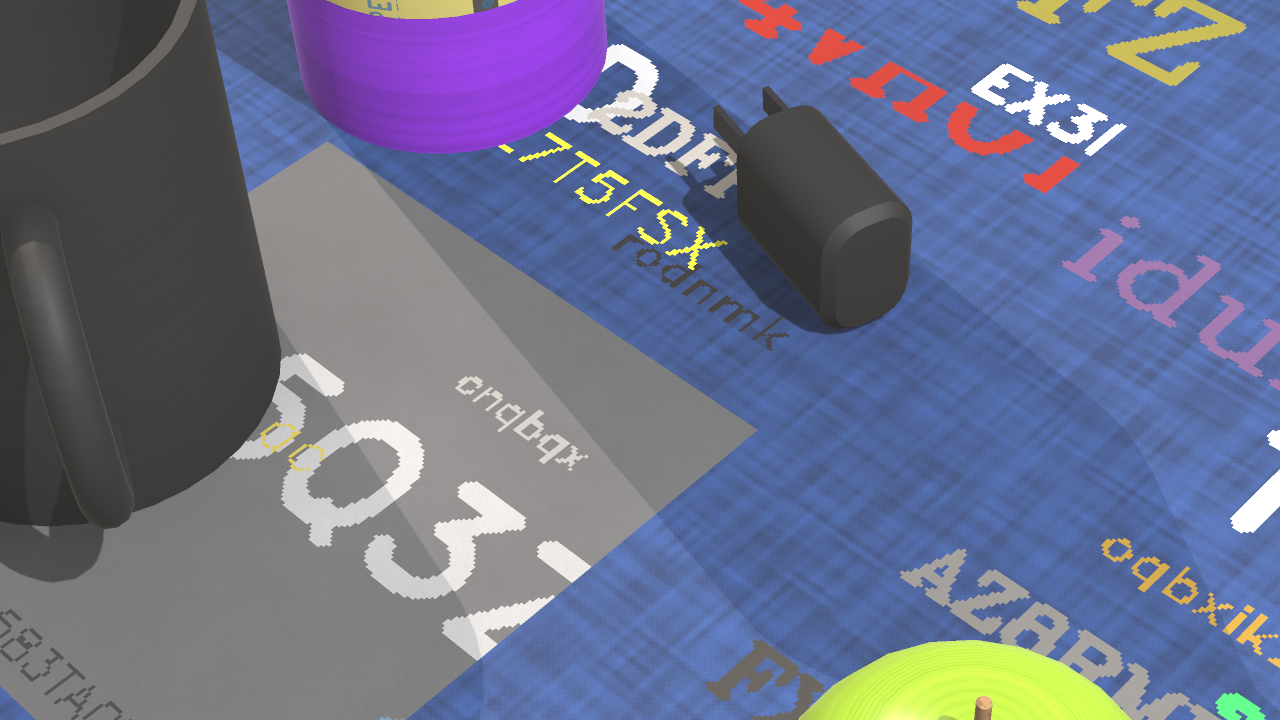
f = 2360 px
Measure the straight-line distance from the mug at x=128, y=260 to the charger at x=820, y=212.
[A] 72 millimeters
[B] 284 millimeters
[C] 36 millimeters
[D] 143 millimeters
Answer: [D] 143 millimeters
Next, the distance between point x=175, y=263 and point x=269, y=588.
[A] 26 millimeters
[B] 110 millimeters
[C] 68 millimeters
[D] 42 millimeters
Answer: [C] 68 millimeters
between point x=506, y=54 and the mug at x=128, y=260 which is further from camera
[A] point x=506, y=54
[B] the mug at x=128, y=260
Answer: [A] point x=506, y=54
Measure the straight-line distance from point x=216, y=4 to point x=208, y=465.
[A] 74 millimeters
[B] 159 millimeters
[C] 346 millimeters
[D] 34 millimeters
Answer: [B] 159 millimeters
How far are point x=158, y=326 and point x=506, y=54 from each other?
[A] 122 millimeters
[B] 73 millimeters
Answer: [A] 122 millimeters
